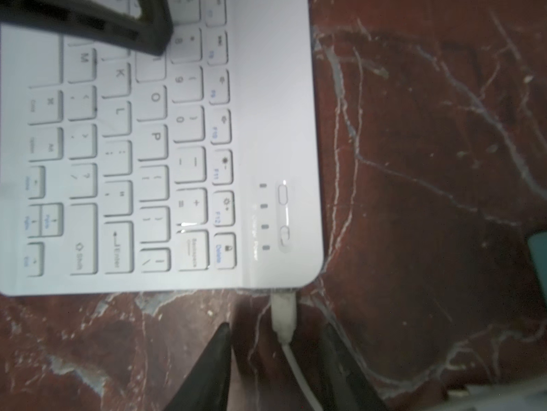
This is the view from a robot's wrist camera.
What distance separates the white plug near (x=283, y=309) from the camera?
approximately 98 mm
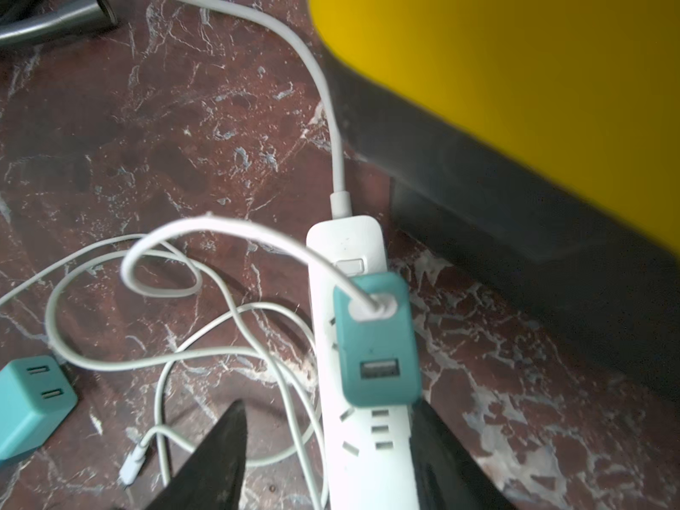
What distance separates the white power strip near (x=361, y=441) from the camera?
approximately 134 mm
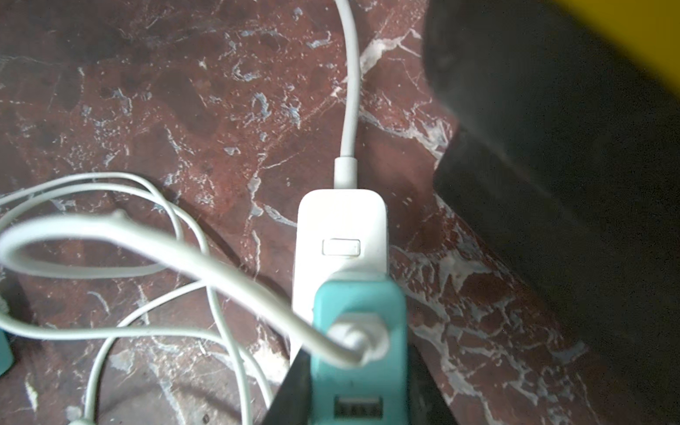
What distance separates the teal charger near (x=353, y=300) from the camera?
approximately 81 mm
